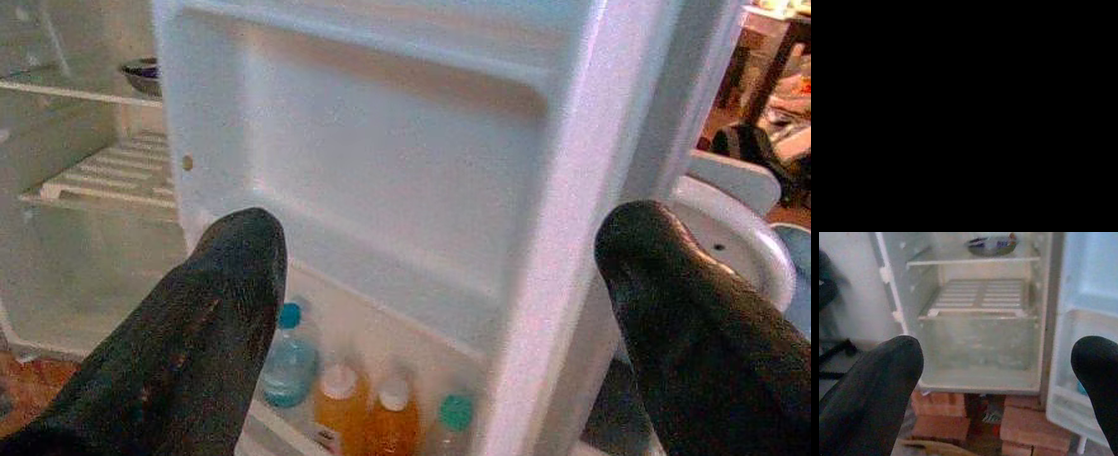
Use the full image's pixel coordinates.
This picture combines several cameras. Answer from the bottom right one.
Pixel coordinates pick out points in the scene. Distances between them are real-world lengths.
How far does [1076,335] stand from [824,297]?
1.00 meters

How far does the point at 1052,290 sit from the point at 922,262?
35.7cm

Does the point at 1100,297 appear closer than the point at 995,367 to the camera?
Yes

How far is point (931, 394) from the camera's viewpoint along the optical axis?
913mm

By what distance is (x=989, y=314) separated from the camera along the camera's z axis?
30.09 inches

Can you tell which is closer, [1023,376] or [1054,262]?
[1054,262]

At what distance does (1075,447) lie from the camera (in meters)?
0.86

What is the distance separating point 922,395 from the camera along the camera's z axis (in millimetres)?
919

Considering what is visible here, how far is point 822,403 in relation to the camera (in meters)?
0.06

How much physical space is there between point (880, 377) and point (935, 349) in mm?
835

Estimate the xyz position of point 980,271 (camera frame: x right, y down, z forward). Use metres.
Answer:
(0.045, -0.269, 0.928)

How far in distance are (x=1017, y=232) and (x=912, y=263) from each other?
1.218ft

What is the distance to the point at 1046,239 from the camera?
0.55 meters

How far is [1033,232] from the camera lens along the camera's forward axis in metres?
0.75

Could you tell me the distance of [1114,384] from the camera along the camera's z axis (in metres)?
0.08

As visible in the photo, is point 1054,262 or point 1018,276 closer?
point 1054,262

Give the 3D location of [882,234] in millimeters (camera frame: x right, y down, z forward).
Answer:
(-200, -254, 588)
